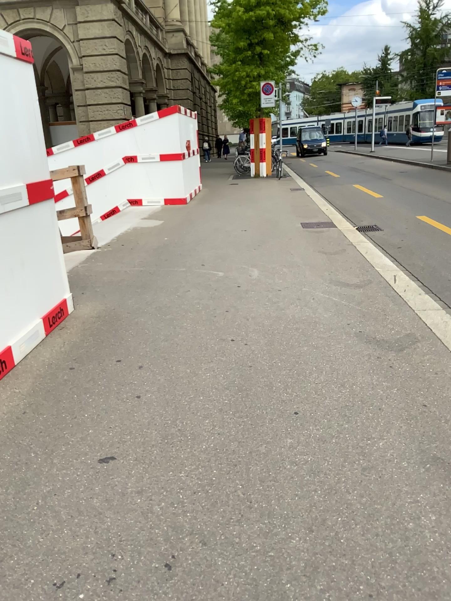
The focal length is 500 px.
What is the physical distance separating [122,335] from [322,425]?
69.5 inches

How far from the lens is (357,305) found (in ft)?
13.8

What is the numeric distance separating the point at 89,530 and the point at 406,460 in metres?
1.38

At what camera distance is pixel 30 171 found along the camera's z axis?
365 centimetres

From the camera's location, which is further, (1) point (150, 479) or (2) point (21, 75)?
(2) point (21, 75)

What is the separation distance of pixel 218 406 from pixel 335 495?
2.88ft

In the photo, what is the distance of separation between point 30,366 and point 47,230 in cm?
116

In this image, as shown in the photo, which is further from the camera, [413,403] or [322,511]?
[413,403]

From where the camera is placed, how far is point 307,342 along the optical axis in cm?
350

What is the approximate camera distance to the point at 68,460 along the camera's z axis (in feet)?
7.54

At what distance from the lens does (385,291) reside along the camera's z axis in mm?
4570

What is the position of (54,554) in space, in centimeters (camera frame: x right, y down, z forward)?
(-62, 91, 178)

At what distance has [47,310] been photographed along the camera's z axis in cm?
384

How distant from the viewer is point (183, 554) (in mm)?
1755

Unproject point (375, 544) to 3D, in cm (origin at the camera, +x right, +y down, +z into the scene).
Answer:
(53, 88, 178)

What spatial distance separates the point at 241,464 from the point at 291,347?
1321mm

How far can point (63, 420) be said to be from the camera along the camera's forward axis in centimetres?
262

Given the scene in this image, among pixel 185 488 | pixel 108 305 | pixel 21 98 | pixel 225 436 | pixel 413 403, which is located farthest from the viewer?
pixel 108 305

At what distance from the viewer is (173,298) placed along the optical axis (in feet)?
14.8

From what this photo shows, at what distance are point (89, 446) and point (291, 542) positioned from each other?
109 centimetres

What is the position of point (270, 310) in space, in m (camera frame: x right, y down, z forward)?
(0.36, 0.09, 4.14)

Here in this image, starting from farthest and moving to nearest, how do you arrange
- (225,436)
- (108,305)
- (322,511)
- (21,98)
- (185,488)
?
(108,305) > (21,98) > (225,436) > (185,488) > (322,511)
